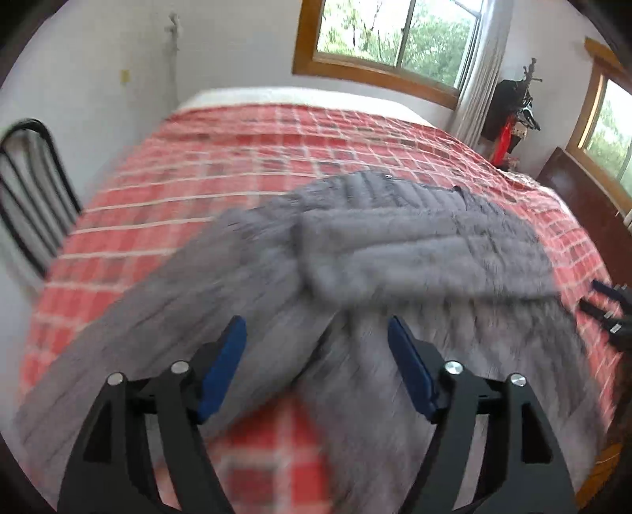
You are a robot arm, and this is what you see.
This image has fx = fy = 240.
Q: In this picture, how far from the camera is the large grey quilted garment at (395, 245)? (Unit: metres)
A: 0.232
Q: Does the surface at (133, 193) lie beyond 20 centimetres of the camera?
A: yep
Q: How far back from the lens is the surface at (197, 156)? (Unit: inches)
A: 15.1
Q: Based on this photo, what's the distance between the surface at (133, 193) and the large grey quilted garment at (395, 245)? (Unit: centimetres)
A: 40.0
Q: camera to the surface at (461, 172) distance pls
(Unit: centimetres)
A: 48.7
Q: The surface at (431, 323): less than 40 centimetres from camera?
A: yep
